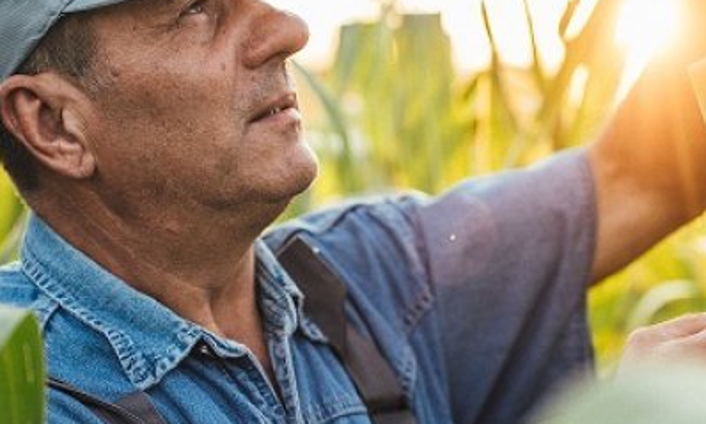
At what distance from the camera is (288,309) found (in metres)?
1.33

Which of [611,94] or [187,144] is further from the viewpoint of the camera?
[611,94]

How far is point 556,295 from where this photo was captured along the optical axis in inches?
57.8

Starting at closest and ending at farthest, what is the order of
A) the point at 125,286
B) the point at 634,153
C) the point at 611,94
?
the point at 125,286, the point at 634,153, the point at 611,94

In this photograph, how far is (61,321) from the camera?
47.5 inches

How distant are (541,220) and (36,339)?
35.0 inches

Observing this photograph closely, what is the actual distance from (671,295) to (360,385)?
2.57 ft

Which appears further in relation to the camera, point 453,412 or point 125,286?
point 453,412

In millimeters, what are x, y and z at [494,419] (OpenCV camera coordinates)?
(141, 208, 1479)

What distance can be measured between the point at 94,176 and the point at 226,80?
0.49ft

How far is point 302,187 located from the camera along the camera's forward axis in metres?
1.28

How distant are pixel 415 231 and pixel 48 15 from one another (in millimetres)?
413

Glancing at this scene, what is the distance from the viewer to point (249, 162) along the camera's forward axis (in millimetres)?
1258

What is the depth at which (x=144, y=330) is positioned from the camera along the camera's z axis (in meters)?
1.21

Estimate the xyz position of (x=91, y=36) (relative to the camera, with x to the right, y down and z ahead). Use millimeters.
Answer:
(-225, -151, 1303)

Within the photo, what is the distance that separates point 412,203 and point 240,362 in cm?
34

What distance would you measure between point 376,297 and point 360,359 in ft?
0.36

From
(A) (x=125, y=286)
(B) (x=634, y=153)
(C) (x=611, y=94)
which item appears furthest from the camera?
(C) (x=611, y=94)

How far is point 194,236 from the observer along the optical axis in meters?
1.29

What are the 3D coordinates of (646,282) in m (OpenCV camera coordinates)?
(0.49, 0.12, 2.45)

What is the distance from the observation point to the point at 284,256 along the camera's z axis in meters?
1.41

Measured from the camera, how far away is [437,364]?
4.72 feet
